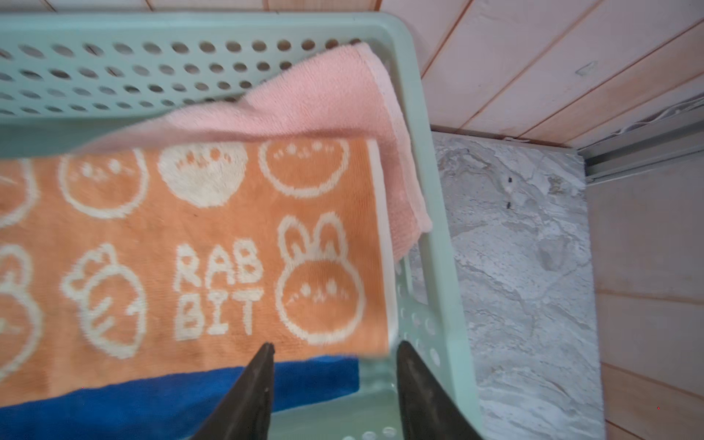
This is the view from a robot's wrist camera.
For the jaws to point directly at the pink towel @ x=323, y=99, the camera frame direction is up.
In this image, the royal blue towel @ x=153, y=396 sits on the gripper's left.
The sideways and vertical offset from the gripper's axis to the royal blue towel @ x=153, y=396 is 107 mm to the left and 69 mm down.
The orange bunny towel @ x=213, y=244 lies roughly 89 mm from the fingertips.
